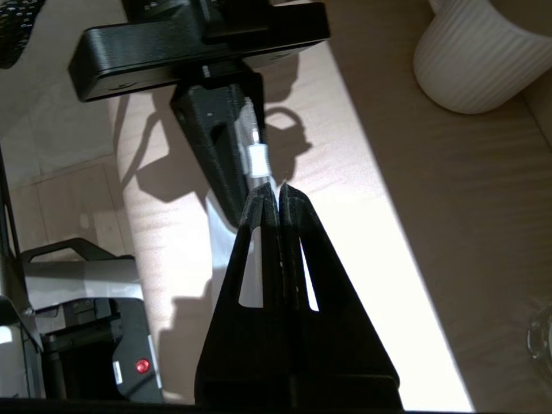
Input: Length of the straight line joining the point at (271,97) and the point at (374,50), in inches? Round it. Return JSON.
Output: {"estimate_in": 4}
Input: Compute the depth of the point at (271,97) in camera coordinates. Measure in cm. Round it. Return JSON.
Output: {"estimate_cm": 32}
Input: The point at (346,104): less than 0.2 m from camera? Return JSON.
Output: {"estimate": false}
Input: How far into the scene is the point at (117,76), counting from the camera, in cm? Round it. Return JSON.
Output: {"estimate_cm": 15}
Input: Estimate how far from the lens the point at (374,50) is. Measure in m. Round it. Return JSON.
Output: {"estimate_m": 0.34}
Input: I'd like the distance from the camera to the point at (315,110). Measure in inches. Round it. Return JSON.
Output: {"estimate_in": 13}
